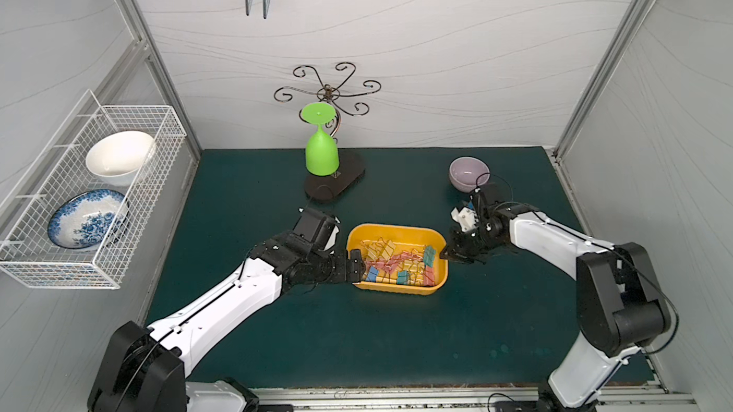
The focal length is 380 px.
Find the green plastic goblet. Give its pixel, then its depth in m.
(322, 149), 0.914 m
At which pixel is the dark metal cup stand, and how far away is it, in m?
(352, 168), 1.183 m
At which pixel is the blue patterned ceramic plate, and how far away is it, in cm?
(94, 218), 66.6 cm
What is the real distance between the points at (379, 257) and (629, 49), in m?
0.826
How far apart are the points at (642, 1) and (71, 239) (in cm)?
127.1
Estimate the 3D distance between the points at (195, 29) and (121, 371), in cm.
81.4
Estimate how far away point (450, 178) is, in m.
1.110
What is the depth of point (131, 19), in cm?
89.3
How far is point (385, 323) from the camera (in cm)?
90.9
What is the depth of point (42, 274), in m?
0.568
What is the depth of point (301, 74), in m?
0.961
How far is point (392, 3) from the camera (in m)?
0.917
